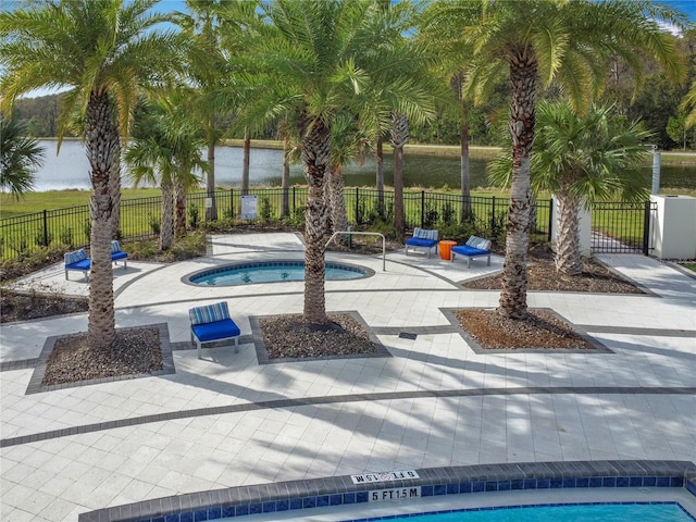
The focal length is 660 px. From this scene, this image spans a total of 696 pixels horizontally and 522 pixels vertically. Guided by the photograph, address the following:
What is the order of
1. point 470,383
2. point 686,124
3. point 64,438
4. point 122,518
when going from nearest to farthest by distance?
1. point 122,518
2. point 64,438
3. point 470,383
4. point 686,124

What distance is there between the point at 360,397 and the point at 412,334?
9.47 feet

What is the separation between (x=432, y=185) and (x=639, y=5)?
2906 cm

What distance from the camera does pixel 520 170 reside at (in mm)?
11812

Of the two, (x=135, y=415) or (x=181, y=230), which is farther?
(x=181, y=230)

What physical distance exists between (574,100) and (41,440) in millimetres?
10858

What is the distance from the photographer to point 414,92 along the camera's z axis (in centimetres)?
1021

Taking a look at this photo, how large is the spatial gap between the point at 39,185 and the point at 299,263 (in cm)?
3005

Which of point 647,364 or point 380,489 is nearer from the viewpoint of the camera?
point 380,489

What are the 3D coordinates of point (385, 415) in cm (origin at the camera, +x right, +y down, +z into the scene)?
(49, 203, 862)

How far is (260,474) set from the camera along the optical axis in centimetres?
718

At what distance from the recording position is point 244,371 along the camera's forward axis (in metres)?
10.1

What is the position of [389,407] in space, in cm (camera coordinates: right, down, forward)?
(57, 198, 889)

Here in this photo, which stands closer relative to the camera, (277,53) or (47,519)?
(47,519)

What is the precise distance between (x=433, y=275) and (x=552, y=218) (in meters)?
5.25

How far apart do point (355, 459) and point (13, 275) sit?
11.9 meters

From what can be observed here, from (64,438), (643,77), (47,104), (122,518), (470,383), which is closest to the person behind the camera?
(122,518)

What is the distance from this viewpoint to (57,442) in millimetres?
7941

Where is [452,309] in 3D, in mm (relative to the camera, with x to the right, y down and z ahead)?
(2136, 985, 13375)

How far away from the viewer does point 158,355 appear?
35.1 ft

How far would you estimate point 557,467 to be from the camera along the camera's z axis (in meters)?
7.30

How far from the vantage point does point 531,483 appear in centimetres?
713

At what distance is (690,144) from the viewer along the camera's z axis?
57594mm
